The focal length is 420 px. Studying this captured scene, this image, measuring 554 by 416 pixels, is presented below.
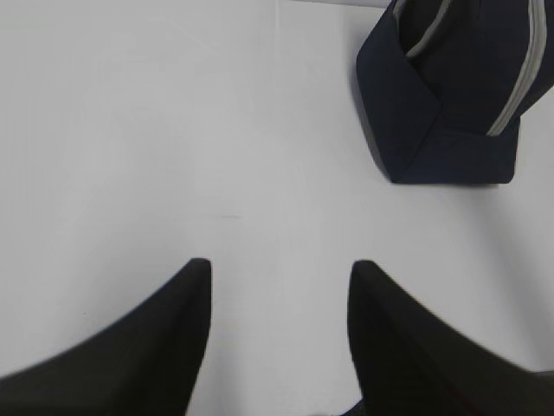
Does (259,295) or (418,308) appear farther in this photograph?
(259,295)

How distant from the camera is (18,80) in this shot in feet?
1.634

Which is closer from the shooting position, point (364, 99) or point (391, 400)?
point (391, 400)

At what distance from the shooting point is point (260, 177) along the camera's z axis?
1.494 feet

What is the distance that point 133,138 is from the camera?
1.531 ft

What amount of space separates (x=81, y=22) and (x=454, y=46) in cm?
47.7

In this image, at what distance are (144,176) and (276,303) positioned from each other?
0.189 metres

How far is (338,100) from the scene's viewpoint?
1.802ft

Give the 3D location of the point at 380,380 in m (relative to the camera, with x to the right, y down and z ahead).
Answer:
(0.022, 0.041, 0.093)

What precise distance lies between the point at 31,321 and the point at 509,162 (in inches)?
18.32

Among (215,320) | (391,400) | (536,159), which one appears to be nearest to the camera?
(391,400)

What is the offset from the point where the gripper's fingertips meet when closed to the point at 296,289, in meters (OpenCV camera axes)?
(0.015, 0.055, 0.260)

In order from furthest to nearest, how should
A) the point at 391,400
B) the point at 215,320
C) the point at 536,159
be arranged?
the point at 536,159
the point at 215,320
the point at 391,400

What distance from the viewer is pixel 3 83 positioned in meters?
0.491

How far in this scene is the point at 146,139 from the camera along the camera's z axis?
468 mm

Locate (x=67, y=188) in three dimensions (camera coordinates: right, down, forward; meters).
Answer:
(-0.203, -0.004, 0.416)

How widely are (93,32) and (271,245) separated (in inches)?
15.45

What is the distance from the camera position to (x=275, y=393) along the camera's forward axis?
0.325 metres

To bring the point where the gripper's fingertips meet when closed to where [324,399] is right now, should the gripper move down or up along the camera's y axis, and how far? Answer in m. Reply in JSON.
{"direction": "down", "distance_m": 0.126}

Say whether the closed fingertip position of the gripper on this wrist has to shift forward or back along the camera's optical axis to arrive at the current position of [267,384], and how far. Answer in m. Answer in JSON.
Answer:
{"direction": "forward", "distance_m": 0.208}

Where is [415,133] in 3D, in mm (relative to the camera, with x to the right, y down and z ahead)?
(139, -60, 429)

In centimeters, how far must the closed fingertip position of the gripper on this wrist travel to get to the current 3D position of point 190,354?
3.3

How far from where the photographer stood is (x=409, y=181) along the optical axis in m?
0.468

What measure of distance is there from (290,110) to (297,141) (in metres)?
0.054

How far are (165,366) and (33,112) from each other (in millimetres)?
482

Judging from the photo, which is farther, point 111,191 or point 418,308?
point 111,191

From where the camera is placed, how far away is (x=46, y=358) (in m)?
0.321
